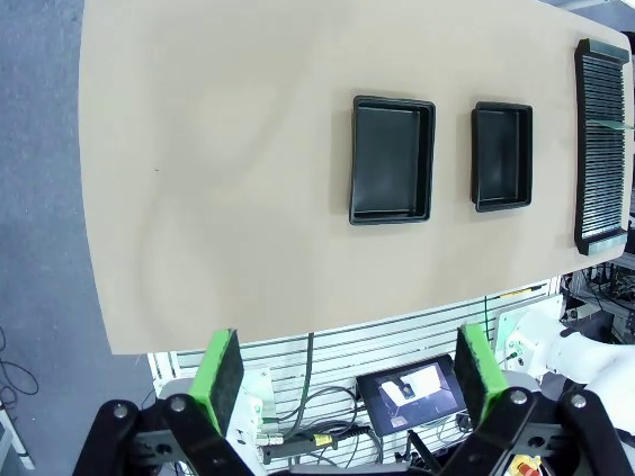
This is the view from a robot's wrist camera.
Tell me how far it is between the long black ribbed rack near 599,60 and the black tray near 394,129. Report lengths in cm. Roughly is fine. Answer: 55 centimeters
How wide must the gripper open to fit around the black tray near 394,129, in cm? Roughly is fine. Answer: 13 centimeters
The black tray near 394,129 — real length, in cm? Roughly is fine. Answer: 19 centimeters
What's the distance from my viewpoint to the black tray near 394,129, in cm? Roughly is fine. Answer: 63 centimeters
